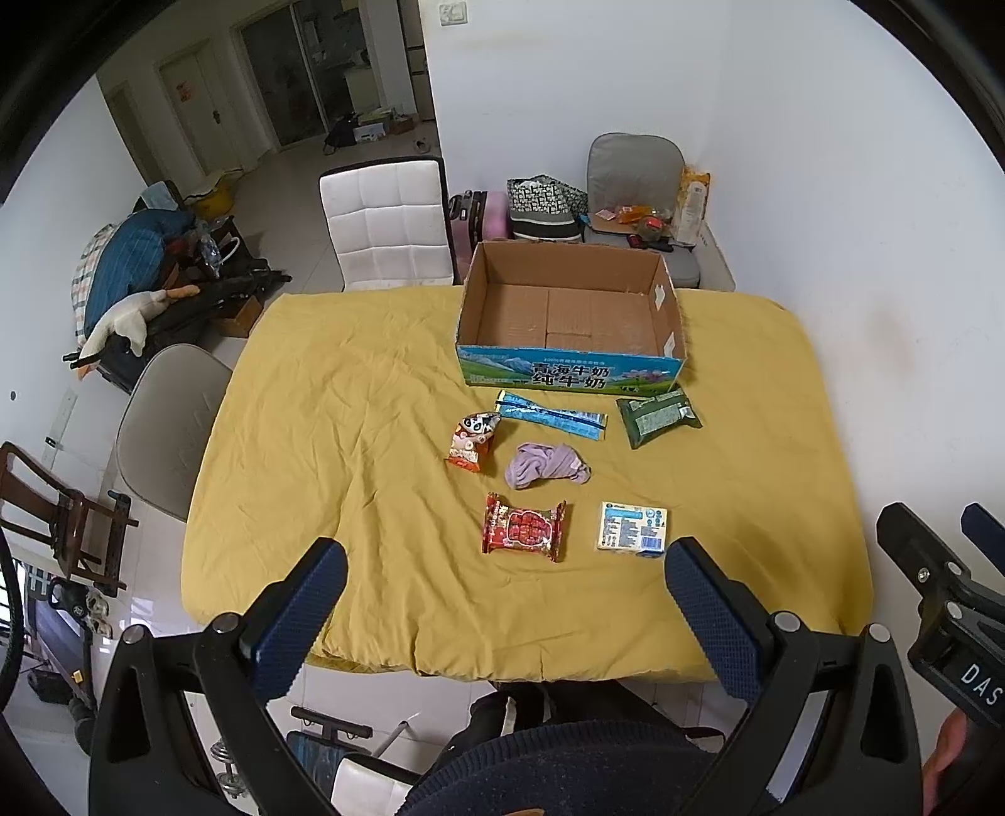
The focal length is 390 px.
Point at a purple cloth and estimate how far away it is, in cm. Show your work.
Location: (535, 460)
Edge pixels: (506, 467), (581, 461)
Size in the image = √((581 - 506)² + (467 - 461)²) = 75 px
Actual size ≈ 9.3 cm
Depth = focal length · actual size / size in the image = 390 · 9.3 / 75 = 48.4 cm
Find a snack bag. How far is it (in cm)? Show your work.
Location: (472, 434)
Edge pixels: (461, 467), (481, 413)
Size in the image = √((481 - 461)² + (467 - 413)²) = 58 px
Actual size ≈ 7.4 cm
Depth = focal length · actual size / size in the image = 390 · 7.4 / 58 = 49.8 cm
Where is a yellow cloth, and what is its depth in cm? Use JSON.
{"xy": [347, 395], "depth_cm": 55.7}
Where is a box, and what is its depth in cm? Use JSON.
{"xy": [588, 318], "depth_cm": 60.2}
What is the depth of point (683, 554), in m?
0.098
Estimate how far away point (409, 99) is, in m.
2.418
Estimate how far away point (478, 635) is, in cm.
40.1
